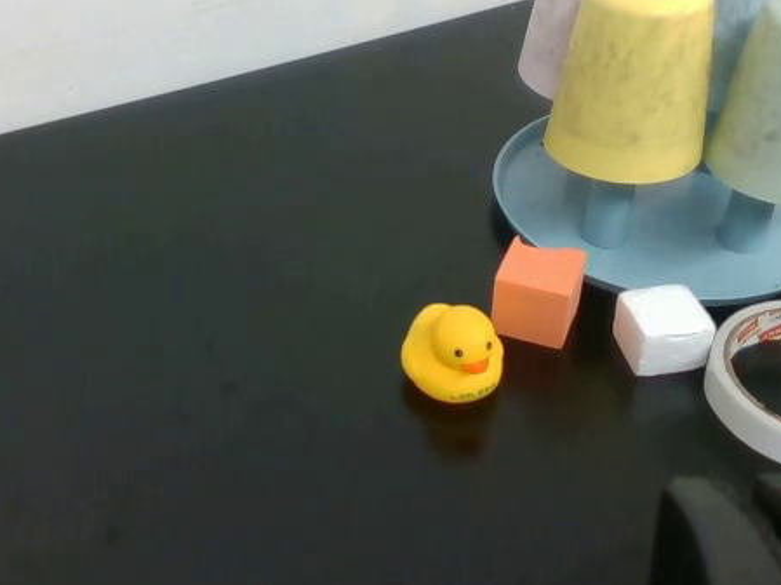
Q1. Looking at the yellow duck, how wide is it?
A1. roughly 4.6 centimetres

